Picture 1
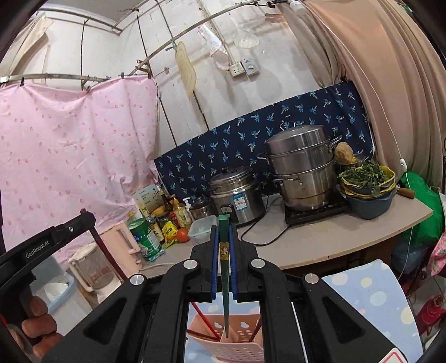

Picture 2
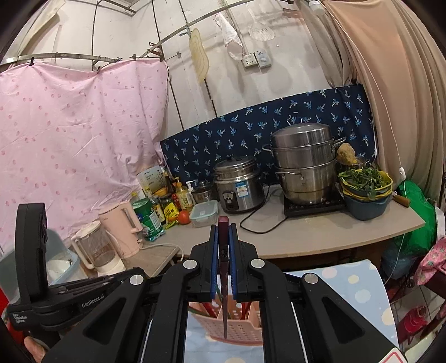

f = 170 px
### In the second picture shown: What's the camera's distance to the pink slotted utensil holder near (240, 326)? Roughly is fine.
Looks like 0.25m.

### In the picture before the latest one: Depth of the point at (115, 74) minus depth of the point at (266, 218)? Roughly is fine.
0.14m.

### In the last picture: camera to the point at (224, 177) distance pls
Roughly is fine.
That's 0.86m.

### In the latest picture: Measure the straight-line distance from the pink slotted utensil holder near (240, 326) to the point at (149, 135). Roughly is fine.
Approximately 1.18m.

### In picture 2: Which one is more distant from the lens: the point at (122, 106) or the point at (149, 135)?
The point at (149, 135) lies farther out.

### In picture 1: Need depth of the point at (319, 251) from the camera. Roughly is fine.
0.47m.

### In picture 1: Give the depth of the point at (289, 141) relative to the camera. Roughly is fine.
The camera is 0.59m from the point at (289, 141).

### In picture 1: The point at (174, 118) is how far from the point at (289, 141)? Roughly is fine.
Approximately 0.94m.

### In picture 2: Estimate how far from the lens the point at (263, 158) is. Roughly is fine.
It's about 1.05m away.

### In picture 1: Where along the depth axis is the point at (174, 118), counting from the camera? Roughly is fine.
It's about 1.20m away.

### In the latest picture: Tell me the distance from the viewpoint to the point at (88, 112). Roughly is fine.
Looks like 0.68m.

